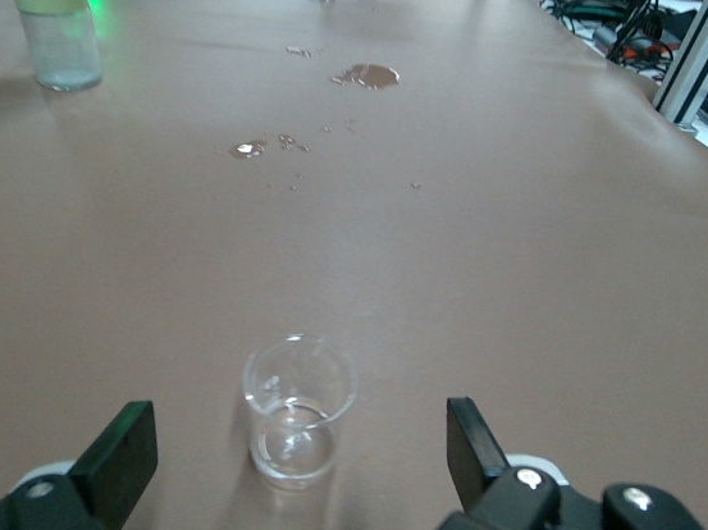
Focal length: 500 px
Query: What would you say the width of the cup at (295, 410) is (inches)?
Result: 2.2 inches wide.
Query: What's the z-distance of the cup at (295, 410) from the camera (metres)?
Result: Looks like 0.269 metres.
